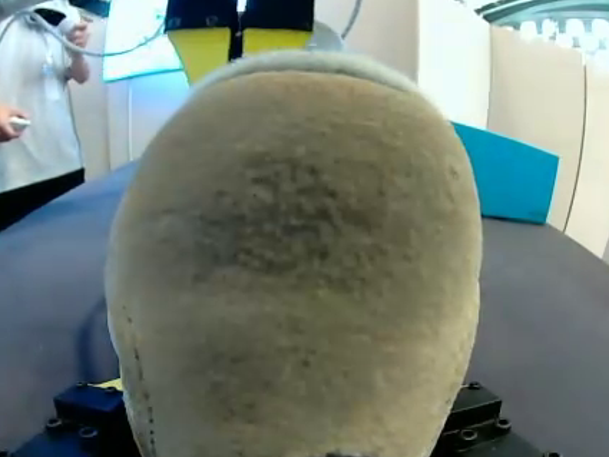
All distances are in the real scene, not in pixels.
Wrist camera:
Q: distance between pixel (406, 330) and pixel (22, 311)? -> 246 mm
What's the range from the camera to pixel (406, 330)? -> 46 mm
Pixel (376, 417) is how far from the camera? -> 43 mm
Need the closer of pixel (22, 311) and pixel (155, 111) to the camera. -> Pixel (22, 311)
